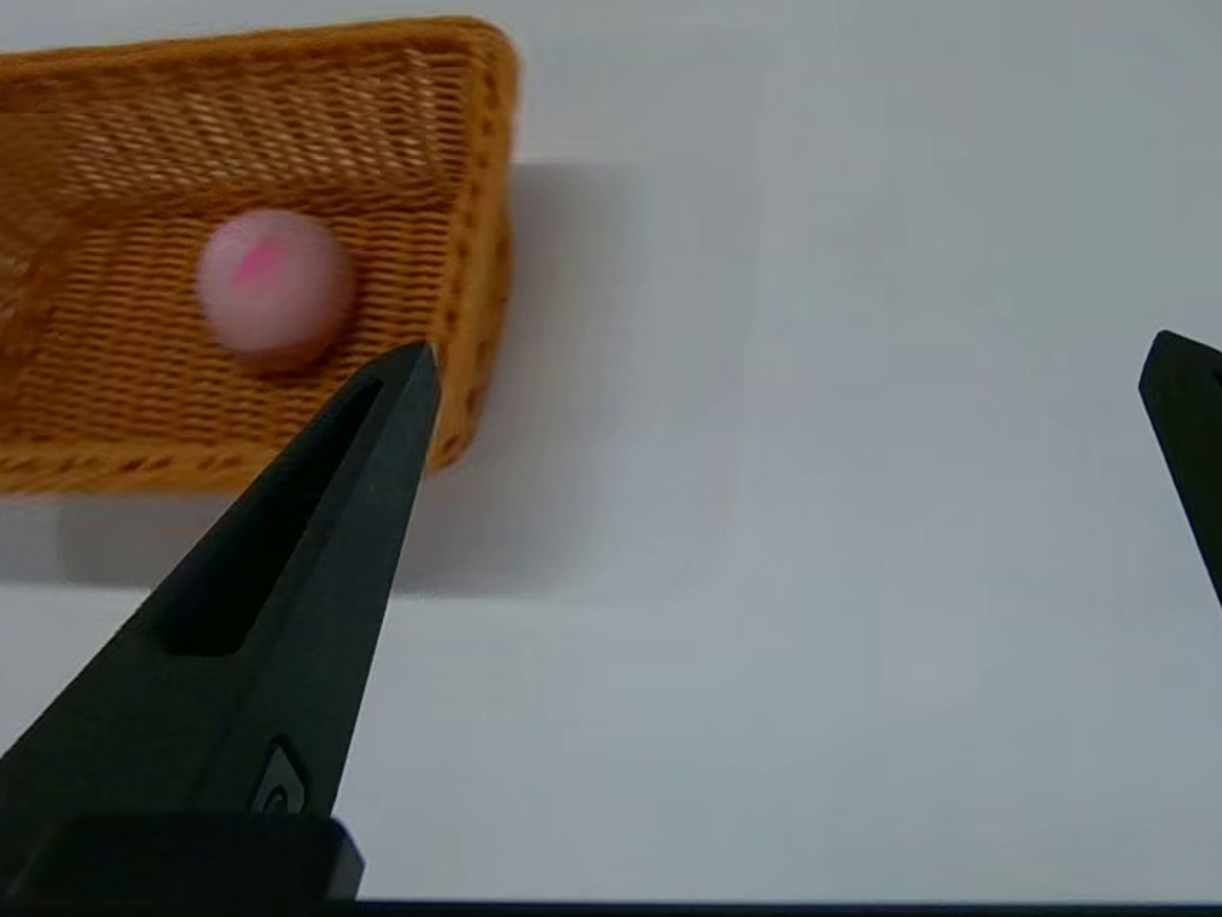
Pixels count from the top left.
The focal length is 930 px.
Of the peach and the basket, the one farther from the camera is the basket.
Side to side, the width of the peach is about 6 cm.
